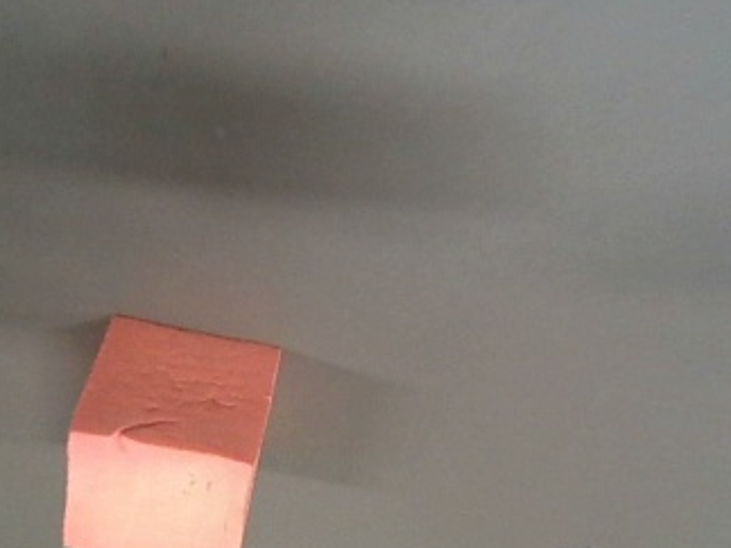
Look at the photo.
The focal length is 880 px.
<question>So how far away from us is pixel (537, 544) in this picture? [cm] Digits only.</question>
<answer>38.6</answer>
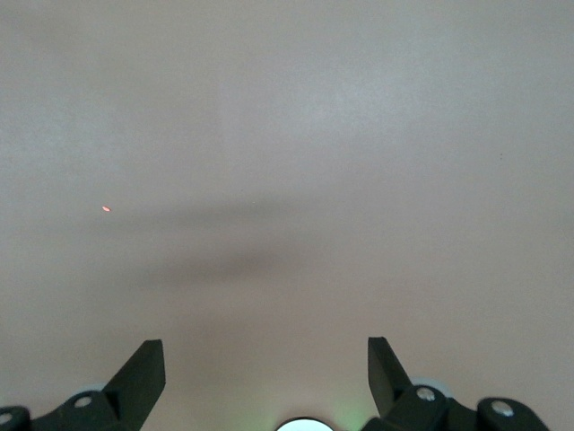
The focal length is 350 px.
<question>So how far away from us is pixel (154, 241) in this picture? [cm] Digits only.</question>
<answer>64.2</answer>
